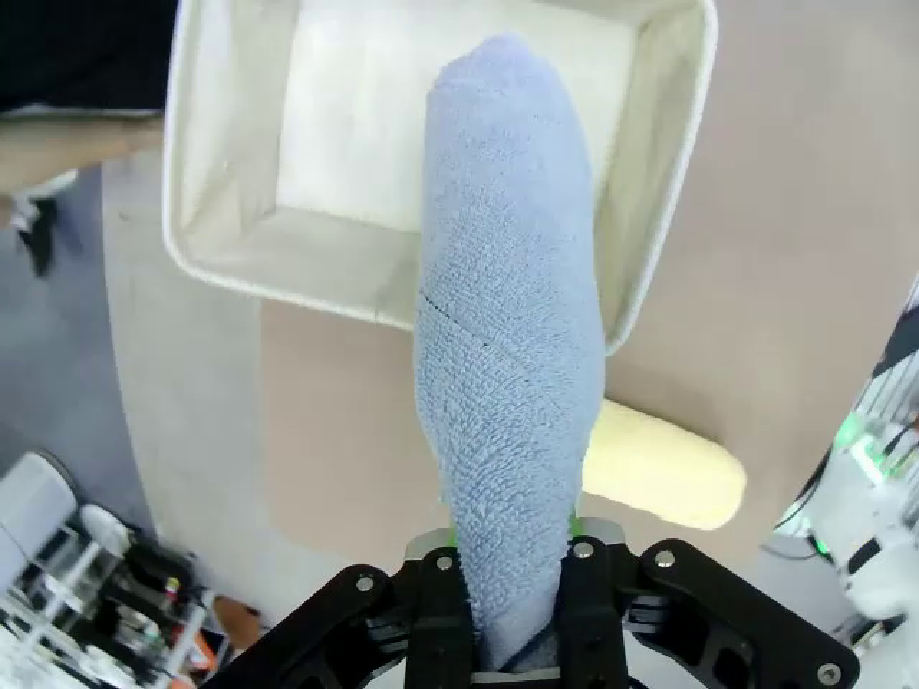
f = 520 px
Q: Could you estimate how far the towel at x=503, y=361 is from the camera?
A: 5.2 inches
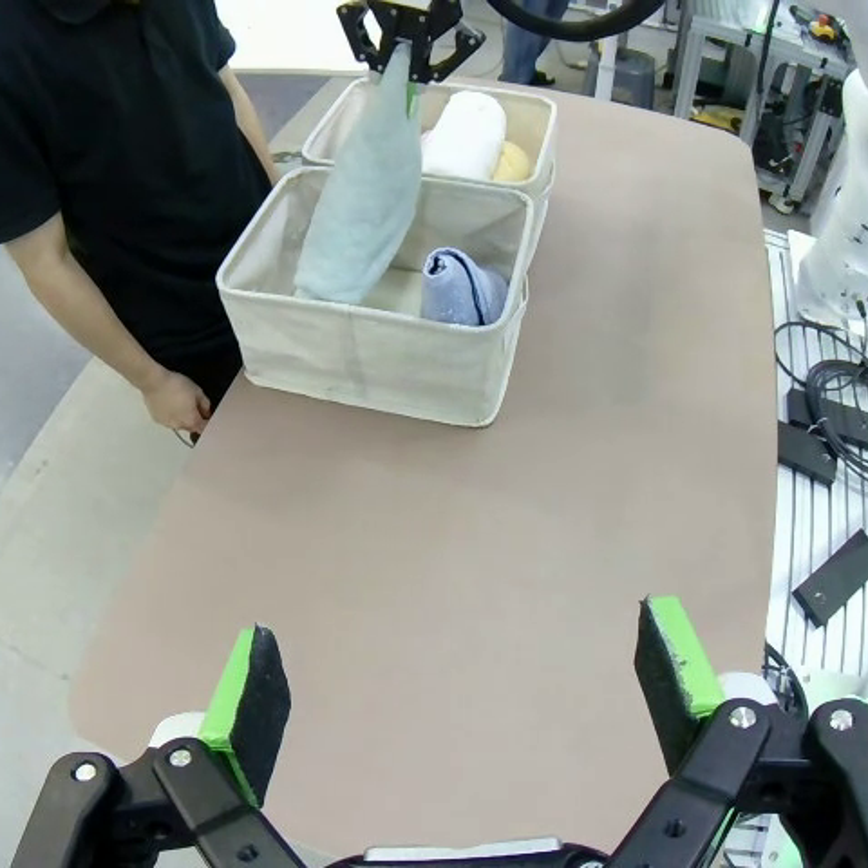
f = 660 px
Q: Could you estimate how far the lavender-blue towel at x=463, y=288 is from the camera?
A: 21.6 inches
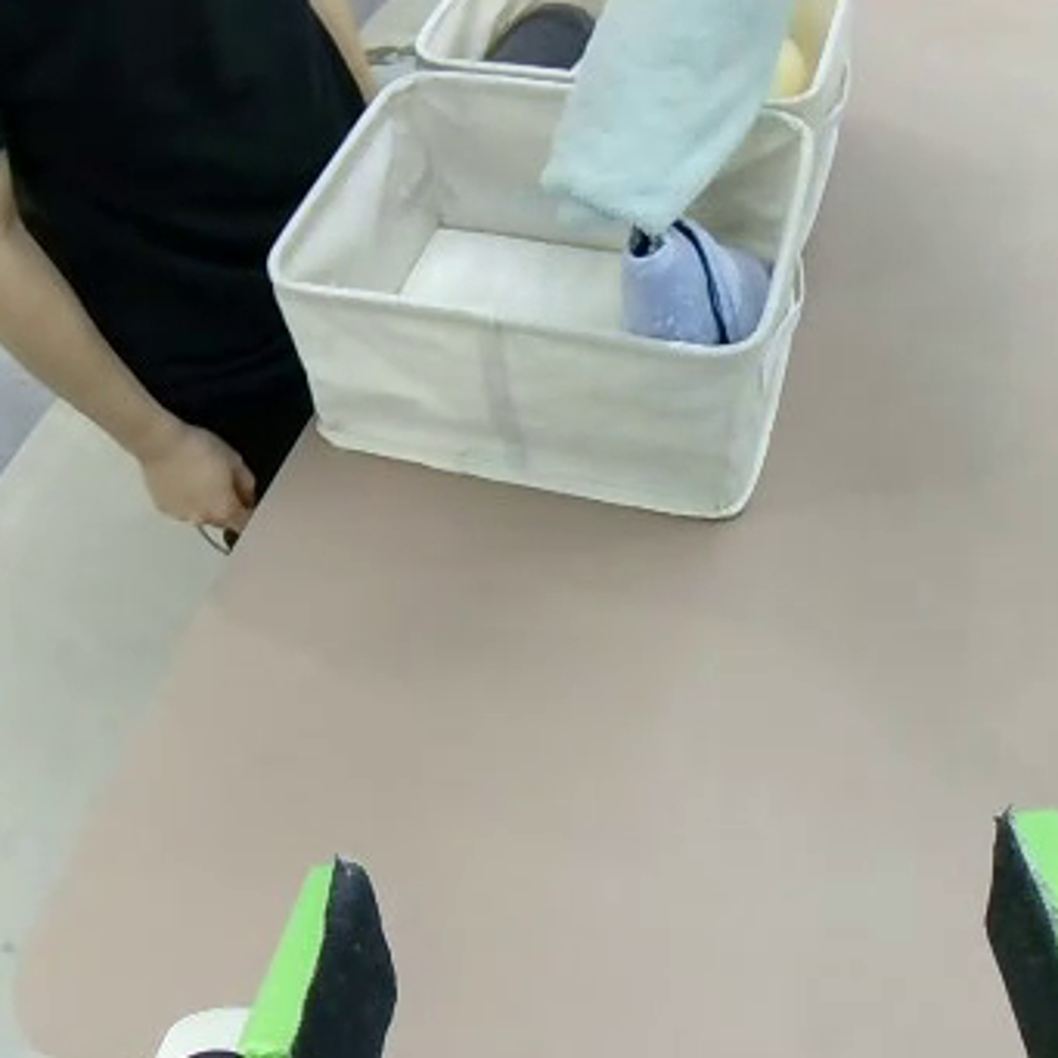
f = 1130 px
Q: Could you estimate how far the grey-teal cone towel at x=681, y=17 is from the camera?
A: 18.5 inches
